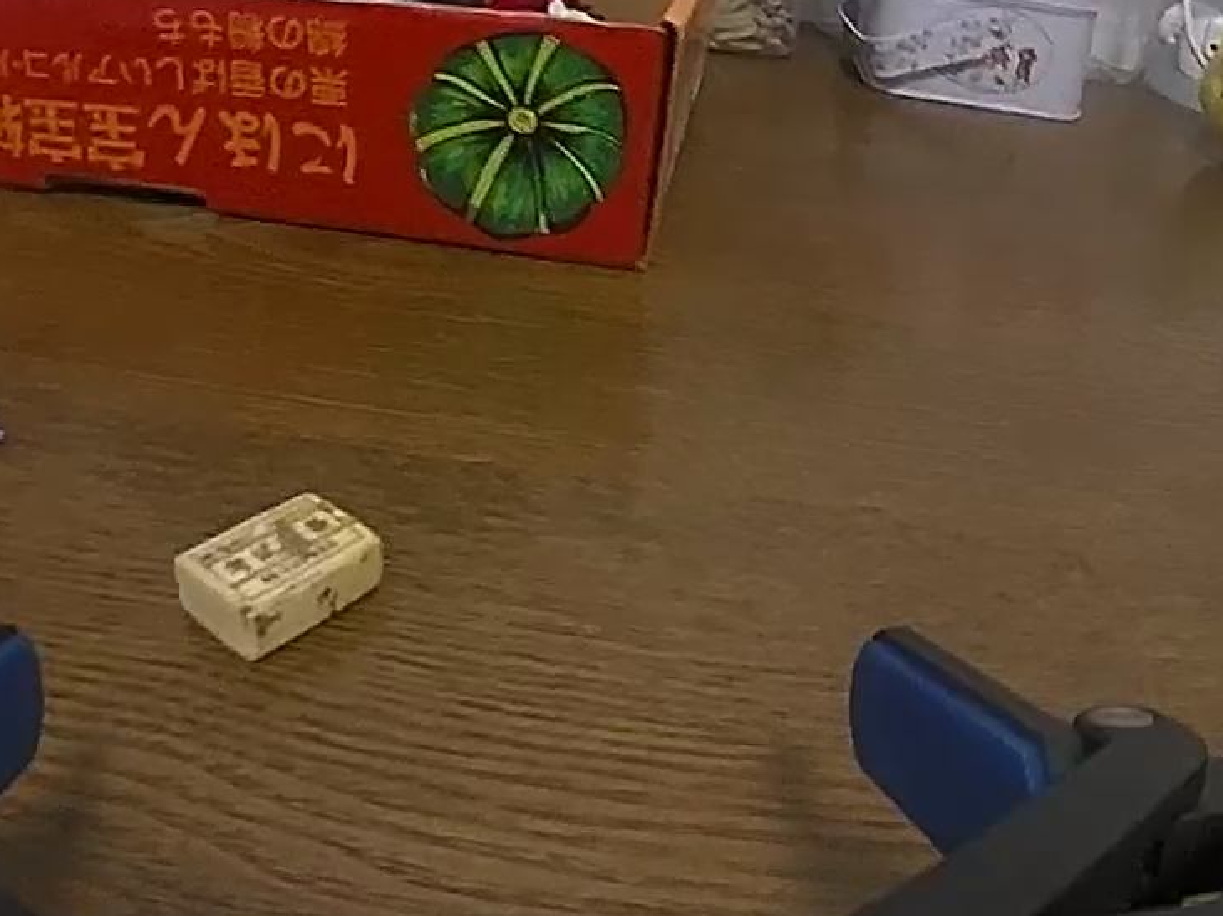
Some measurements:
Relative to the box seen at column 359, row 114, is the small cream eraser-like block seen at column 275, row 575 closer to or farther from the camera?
closer
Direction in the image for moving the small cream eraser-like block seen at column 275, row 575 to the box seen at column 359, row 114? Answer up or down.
up
